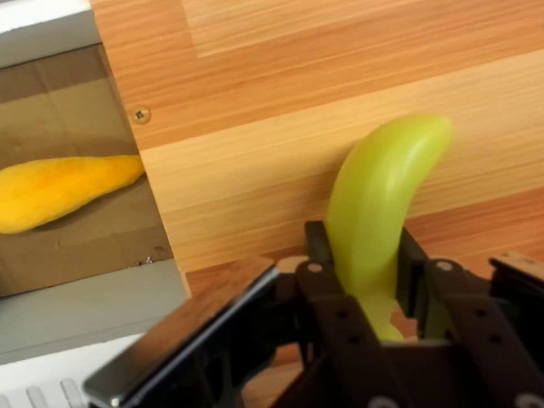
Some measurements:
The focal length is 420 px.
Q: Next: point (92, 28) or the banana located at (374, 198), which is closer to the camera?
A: banana located at (374, 198)
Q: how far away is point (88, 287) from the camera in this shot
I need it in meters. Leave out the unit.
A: 0.298
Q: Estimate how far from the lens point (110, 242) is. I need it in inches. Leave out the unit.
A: 12.0
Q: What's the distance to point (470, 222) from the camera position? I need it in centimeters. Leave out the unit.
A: 18.5
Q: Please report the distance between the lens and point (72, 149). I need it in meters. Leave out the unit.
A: 0.275
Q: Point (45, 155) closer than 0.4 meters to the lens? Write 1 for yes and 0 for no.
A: 1
